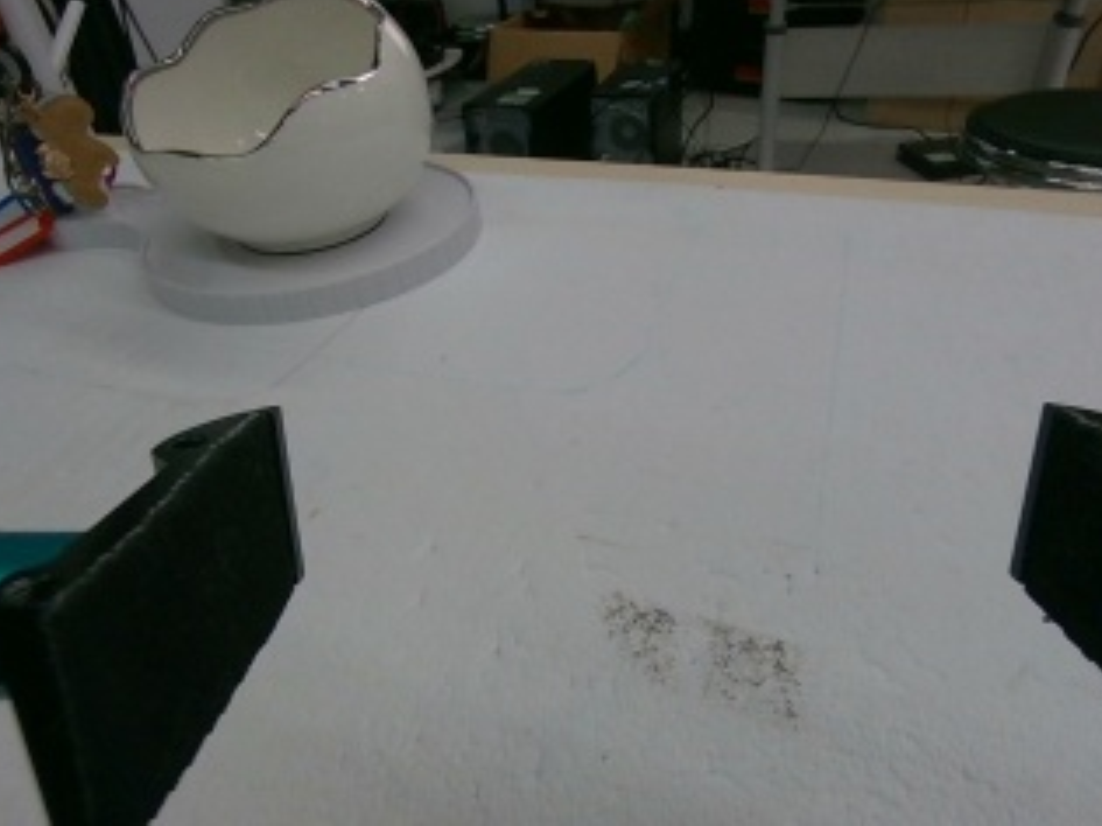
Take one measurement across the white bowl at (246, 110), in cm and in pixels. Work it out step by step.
Real size ≈ 12.2 cm
Edge pixels: (180, 211), (398, 29)
Size in the image = sqrt((398 - 180)^2 + (211 - 29)^2) = 284 px
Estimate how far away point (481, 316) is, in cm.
32.6
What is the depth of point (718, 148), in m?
2.17
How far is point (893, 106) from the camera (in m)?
2.26
